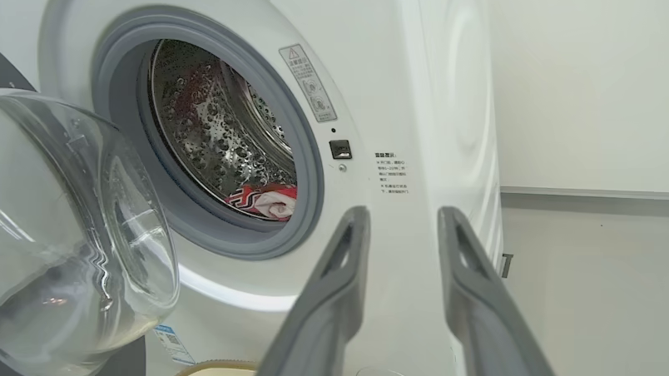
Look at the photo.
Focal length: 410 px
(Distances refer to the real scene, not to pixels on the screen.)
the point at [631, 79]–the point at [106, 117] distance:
88.4 cm.
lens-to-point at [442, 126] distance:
40.4 cm.
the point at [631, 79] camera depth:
72.8 cm.
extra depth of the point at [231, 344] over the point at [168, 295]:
27.1 cm.
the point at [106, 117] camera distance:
55.7 cm.
